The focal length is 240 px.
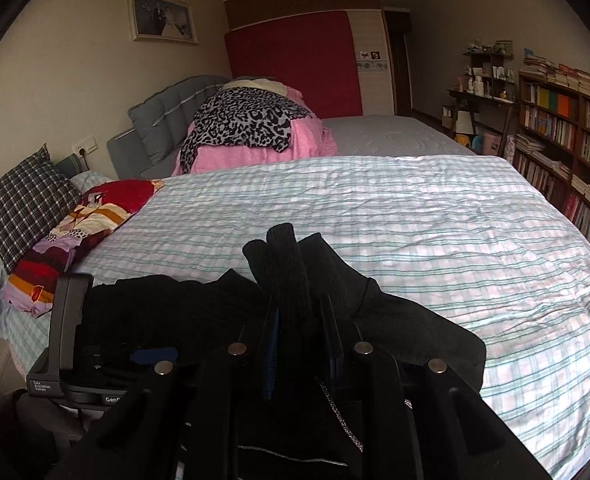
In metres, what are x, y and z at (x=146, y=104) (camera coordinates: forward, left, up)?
(1.115, 0.924, 0.841)

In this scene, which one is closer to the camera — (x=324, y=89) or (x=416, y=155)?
(x=416, y=155)

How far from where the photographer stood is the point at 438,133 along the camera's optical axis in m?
1.629

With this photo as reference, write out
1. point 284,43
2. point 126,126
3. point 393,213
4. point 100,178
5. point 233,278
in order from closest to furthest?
point 233,278 < point 393,213 < point 100,178 < point 126,126 < point 284,43

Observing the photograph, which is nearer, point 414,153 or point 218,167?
point 218,167

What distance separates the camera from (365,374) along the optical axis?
0.062 meters

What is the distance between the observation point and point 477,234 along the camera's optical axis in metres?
0.371

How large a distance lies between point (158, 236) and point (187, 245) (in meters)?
0.129

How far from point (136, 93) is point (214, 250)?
5.484ft

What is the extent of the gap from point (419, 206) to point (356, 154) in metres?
0.960

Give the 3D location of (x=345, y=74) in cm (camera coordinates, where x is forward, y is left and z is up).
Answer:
(279.6, -70.4, 235.4)

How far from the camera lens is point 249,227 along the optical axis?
1.754 feet

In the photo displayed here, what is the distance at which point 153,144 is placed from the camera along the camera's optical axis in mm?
1258

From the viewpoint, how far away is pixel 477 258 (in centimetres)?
32.7

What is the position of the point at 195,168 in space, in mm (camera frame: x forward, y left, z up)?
(1120, 509, 364)

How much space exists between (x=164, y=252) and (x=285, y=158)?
0.790m

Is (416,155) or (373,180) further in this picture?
(416,155)

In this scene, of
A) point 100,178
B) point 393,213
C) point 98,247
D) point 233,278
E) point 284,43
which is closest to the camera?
point 233,278

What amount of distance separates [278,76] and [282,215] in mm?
3318

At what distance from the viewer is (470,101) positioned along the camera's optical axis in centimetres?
229.4

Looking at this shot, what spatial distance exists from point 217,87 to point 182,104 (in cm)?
81.6

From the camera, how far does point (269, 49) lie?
2.694 meters

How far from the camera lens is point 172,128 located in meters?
1.402
